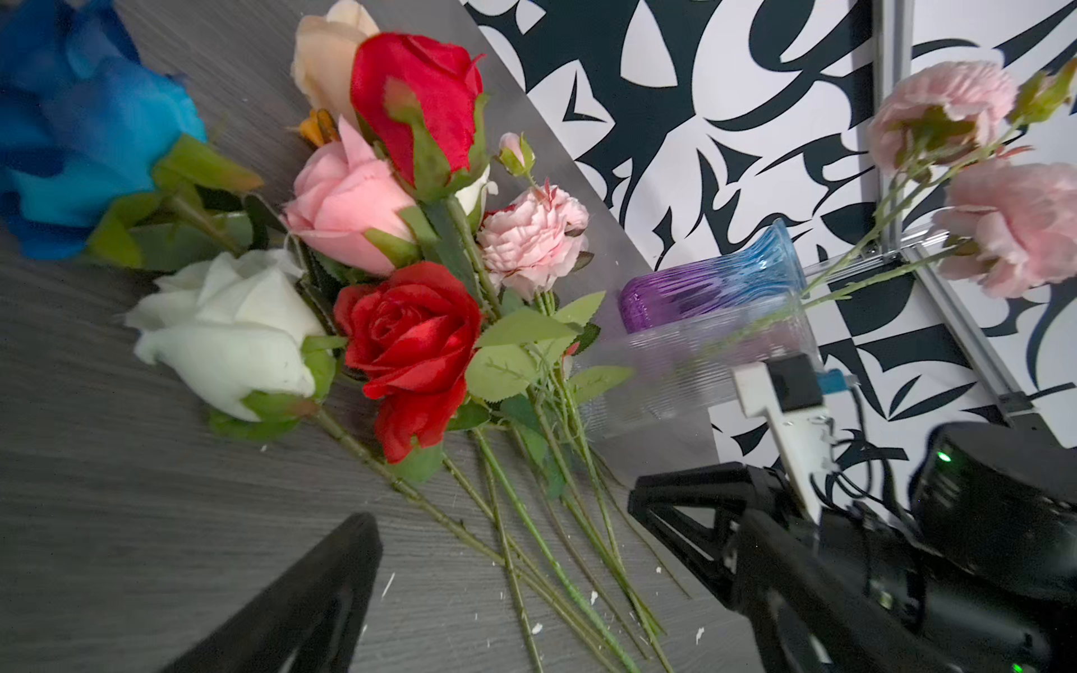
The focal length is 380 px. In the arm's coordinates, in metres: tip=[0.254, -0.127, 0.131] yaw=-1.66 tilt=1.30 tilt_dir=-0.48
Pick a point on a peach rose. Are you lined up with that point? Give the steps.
Peach rose: pixel (326, 52)
Spot straight below the gripper: (301, 570)
Offset right in the picture ~ -0.088 m, ignoring height (the point only appears right of the landing spot because of the viewpoint)
Offset up in the picture ~ 0.171 m
Picture right, in the arm's axes = (cos(yaw), sin(yaw)) = (cos(-1.66), sin(-1.66)) = (-0.089, -0.996)
Picture up, in the arm's axes = (-sin(yaw), cos(yaw)) = (0.996, -0.089)
Move = offset right * picture right + offset up * picture up = -0.088 * (-0.089, -0.996) + 0.171 * (0.996, -0.089) = (0.178, 0.072) m
Goal = tip + move = (0.254, -0.127) + (0.178, 0.072) = (0.432, -0.055) m
Distance to move = sqrt(0.178**2 + 0.072**2) = 0.192 m
Lined up (within 0.02 m)? 0.192 >= 0.02, so no
